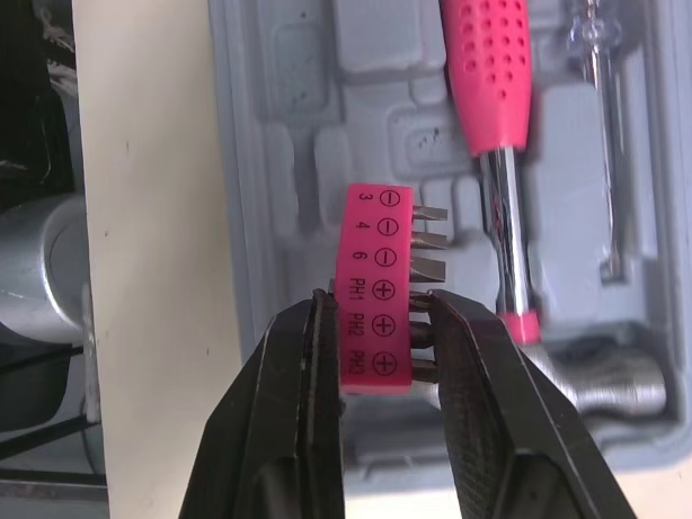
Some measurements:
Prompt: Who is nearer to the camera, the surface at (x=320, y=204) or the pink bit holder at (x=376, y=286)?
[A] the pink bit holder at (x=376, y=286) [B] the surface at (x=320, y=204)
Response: [A]

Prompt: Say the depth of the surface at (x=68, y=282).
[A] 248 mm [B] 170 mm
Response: [A]

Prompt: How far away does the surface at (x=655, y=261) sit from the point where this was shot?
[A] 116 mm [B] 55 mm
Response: [A]

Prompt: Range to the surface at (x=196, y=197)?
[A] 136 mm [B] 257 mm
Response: [A]

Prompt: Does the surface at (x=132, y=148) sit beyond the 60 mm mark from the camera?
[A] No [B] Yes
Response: [B]

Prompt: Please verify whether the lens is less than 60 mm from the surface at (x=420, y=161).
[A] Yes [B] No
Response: [B]

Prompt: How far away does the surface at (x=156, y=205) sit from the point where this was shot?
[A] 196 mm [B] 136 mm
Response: [B]

